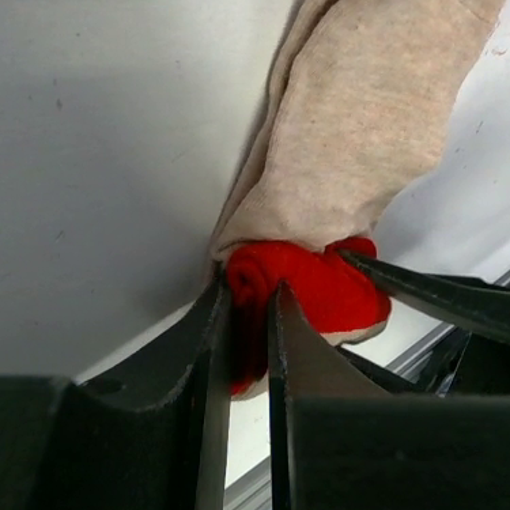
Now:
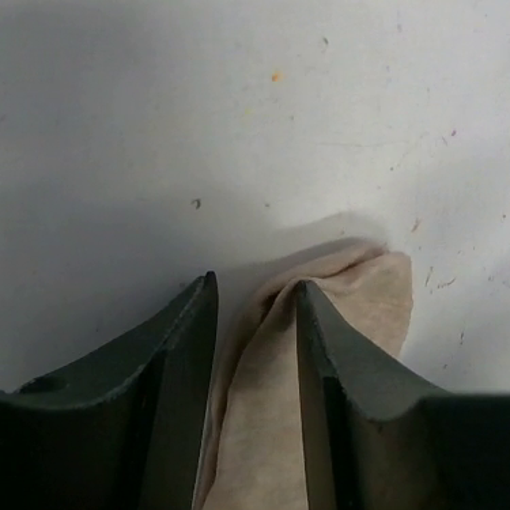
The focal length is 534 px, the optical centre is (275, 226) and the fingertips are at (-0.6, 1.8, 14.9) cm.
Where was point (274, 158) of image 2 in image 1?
out of view
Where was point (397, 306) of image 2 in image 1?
[480, 20]
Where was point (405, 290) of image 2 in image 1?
[495, 3]
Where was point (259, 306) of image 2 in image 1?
out of view
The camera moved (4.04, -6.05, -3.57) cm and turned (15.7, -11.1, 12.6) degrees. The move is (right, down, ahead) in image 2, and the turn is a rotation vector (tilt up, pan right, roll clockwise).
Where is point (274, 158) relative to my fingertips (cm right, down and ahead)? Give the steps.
In image 1: out of view, so can't triangulate
Estimated depth ~ 16.0 cm
Right of the camera = (x - centre x) * depth / focal length = (274 - 275) * 16.0 / 534 = 0.0 cm
Down from the camera = (y - centre y) * depth / focal length = (158 - 226) * 16.0 / 534 = -2.0 cm
Offset = (right, down, depth) - fingertips = (0.0, -2.0, 16.0) - (-0.6, 1.8, 14.9) = (0.6, -3.8, 1.1) cm
Between the fingers? no
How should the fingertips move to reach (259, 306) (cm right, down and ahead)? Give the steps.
In image 1: out of view, so can't triangulate
Estimated depth ~ 16.6 cm
Right of the camera = (x - centre x) * depth / focal length = (259 - 275) * 16.6 / 534 = -0.5 cm
Down from the camera = (y - centre y) * depth / focal length = (306 - 226) * 16.6 / 534 = 2.5 cm
Offset = (right, down, depth) - fingertips = (-0.5, 2.5, 16.6) - (-0.6, 1.8, 14.9) = (0.1, 0.7, 1.7) cm
Between the fingers? maybe
